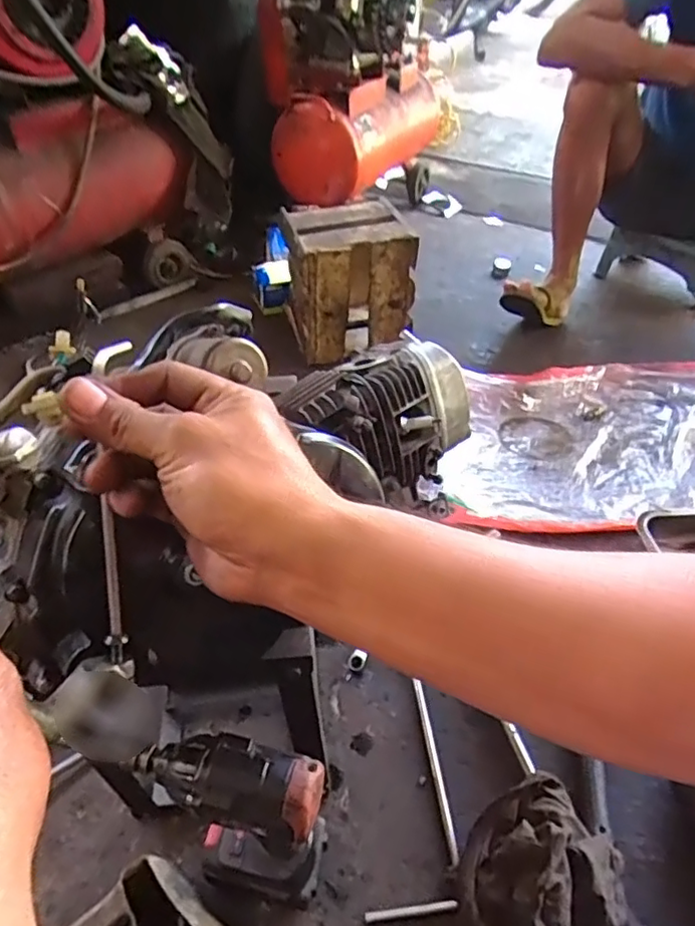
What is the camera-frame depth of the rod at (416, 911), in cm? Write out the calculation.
Edges: (363, 919), (457, 904)
Real size across the view ≈ 9.2 cm
Apparent size = √((457 − 363)² + (919 − 904)²) = 95 px
Focal length ≈ 610 px
Distance = focal length × real size / apparent size = 610 × 9.2 / 95 = 59.1 cm
